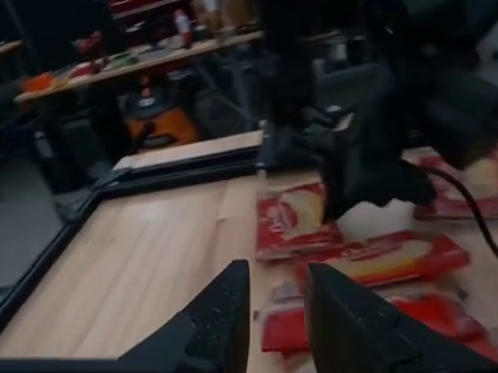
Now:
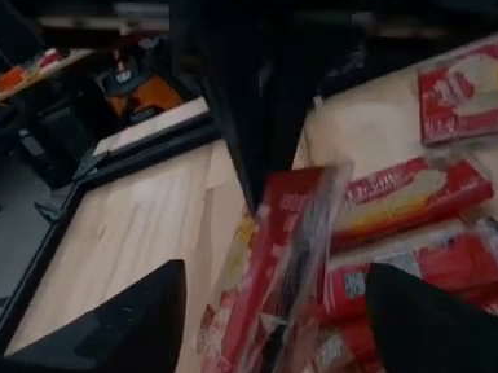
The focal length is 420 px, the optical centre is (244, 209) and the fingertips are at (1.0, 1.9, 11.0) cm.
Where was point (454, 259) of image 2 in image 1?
[421, 312]
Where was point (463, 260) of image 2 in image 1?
[428, 314]
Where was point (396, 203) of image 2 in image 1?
[383, 263]
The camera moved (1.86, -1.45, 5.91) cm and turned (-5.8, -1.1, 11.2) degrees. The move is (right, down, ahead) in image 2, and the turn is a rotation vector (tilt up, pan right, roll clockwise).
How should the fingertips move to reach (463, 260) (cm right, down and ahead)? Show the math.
Match in image 1: (428, 314)
Lens distortion: small
Without the rotation = (428, 314) rotated by (5.8, 1.1, -11.2) degrees = (447, 233)
Parallax in y = 233 − 260 = -27 px
Pixels from centre = 233 − 209 = 24 px
Depth = (focal length × move down − pixels from centre × move ahead) / parallax = (420 × (-1.45) − 24 × 5.91) / (-27) = (-609 − 141.84) / (-27) = -750.84 / (-27) = 27.8 cm
Right of the camera = (x − centre x) × depth / focal length = (463 − 244) × 27.8 / 420 = 14.5 cm
Down from the camera = (y − centre y) × depth / focal length = (260 − 209) × 27.8 / 420 = 3.4 cm
Offset = (right, down, depth) − fingertips = (14.5, 3.4, 27.8) − (1.0, 1.9, 11.0) = (13.5, 1.5, 16.8) cm
Between the fingers? no
